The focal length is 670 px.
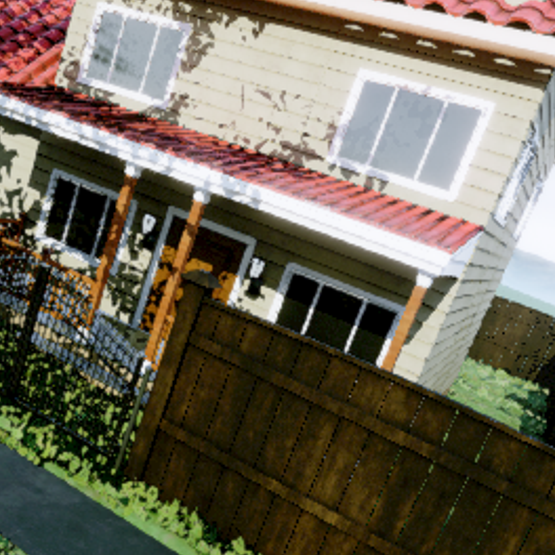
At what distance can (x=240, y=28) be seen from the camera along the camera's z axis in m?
11.1

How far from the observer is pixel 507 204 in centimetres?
1188

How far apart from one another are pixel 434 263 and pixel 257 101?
4482mm

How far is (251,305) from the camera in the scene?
36.2ft

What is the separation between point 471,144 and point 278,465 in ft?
18.3

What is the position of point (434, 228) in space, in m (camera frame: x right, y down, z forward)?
(1.93, -0.58, 8.94)

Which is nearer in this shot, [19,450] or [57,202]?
[19,450]

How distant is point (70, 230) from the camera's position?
12408 mm

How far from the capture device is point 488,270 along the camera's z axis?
13.2 metres

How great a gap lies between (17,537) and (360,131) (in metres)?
7.47

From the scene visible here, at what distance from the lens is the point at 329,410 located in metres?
6.46

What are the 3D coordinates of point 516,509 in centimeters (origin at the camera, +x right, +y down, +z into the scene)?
(202, 202, 586)

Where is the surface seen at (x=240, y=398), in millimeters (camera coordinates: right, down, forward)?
(-401, 1256, 6786)

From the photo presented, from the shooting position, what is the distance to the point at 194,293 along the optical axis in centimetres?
689

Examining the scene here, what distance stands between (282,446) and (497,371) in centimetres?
1905

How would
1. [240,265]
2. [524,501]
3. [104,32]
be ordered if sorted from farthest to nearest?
[104,32], [240,265], [524,501]

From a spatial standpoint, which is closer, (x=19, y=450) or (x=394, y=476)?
(x=394, y=476)

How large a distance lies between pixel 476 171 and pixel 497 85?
3.76 ft

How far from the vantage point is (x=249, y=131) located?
11062 mm

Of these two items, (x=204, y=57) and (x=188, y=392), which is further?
(x=204, y=57)

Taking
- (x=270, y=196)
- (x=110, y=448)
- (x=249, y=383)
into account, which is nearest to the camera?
(x=249, y=383)

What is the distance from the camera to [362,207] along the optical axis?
29.7 feet

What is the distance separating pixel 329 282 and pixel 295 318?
0.80 meters
